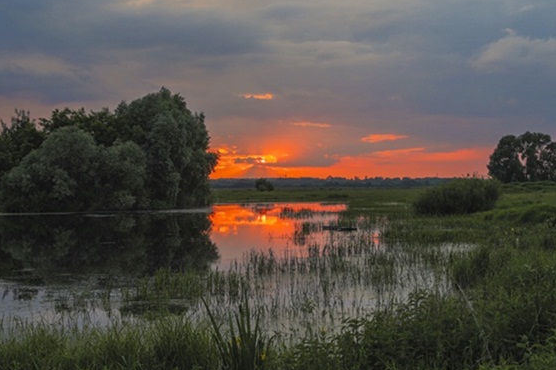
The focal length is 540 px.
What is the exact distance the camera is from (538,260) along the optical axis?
14.6 meters

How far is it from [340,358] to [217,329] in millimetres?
1764

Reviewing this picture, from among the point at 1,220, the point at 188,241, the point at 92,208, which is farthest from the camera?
the point at 92,208

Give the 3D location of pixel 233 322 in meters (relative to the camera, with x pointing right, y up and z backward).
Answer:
(-0.95, -2.92, -11.34)

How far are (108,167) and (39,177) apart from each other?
695 centimetres

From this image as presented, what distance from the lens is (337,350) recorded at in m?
7.79

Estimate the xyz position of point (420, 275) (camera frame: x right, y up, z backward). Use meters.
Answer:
(4.37, -2.79, -16.73)

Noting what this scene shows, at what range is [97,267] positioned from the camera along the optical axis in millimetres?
20223

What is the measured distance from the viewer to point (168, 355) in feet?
26.4

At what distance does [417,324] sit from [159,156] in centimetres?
5615

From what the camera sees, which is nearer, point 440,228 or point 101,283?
point 101,283

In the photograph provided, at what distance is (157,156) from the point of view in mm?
61966

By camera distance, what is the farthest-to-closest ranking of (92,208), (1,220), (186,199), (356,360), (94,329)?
(186,199), (92,208), (1,220), (94,329), (356,360)

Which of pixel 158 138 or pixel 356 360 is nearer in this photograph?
pixel 356 360

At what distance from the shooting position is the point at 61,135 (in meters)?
56.3

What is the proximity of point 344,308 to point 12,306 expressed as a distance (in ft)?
27.5

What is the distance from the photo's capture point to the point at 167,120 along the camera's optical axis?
61.9 m

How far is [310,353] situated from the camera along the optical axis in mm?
7527

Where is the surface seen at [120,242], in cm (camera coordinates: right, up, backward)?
(-856, -312, -2878)

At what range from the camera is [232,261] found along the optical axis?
833 inches

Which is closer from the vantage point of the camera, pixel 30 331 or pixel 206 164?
pixel 30 331

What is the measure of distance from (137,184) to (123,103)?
683 inches

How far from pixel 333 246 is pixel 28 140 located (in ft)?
178
